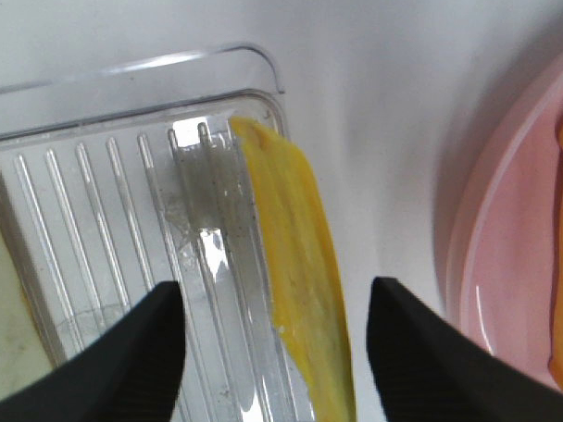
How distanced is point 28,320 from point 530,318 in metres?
0.19

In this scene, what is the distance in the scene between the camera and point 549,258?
0.601 feet

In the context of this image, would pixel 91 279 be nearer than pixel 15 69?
No

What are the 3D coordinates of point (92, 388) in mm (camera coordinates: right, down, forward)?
(-29, 27, 72)

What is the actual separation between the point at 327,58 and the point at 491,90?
2.42 inches

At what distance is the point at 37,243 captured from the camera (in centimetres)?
17.0

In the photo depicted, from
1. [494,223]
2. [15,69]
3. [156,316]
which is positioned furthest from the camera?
[494,223]

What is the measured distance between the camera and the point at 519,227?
0.18 m

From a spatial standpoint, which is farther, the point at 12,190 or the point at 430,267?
the point at 430,267

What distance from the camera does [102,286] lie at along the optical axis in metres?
0.18

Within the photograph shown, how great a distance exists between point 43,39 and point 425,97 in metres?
0.14

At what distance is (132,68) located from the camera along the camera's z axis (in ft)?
0.51

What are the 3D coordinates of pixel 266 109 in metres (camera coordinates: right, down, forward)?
(-0.006, -0.037, 0.164)

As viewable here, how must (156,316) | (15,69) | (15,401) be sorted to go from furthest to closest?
(15,69)
(156,316)
(15,401)

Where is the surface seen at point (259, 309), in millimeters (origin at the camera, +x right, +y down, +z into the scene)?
(-9, 40, 186)

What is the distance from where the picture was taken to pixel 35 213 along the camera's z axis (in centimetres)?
16.8

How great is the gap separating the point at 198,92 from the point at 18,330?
106 millimetres

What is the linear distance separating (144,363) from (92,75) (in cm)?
10.9

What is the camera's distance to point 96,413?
0.07 metres

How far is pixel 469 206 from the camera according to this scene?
6.28 inches

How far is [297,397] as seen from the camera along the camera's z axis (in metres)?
0.20

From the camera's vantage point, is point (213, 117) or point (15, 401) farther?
point (213, 117)

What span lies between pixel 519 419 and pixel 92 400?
0.06 m
